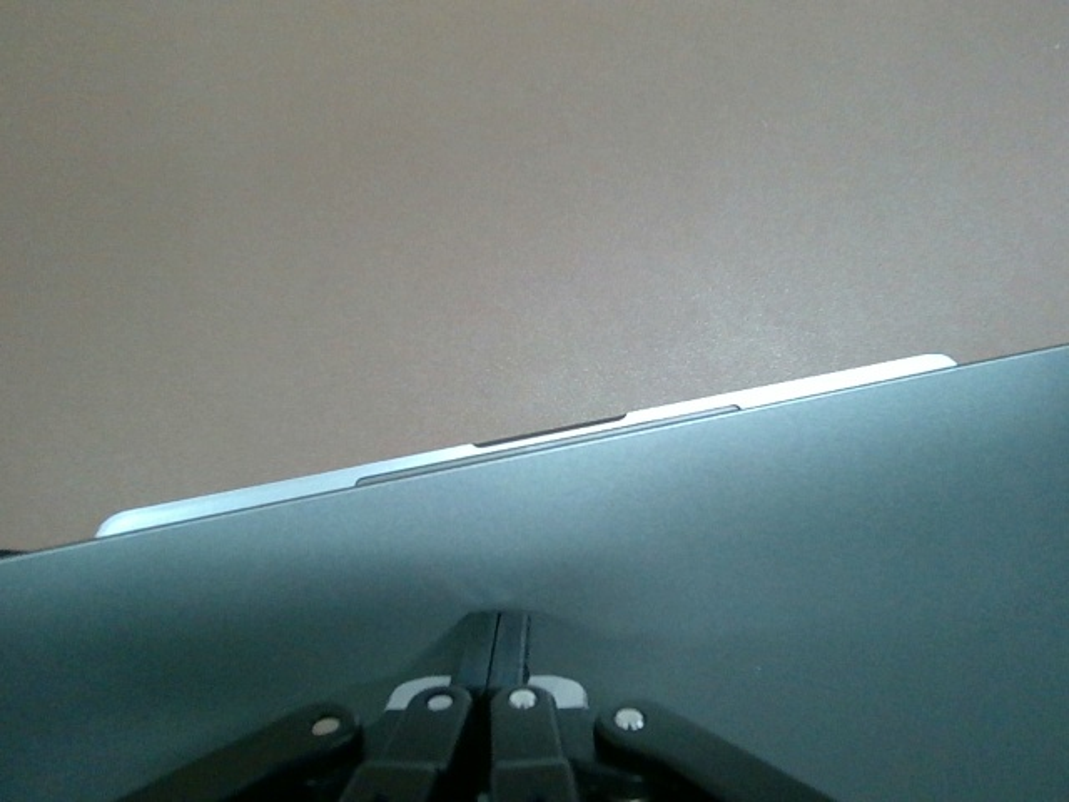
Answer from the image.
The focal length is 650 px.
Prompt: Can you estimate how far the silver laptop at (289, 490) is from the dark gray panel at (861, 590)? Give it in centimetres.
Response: 17.0 cm

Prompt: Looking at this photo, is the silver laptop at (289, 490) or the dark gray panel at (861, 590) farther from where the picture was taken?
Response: the silver laptop

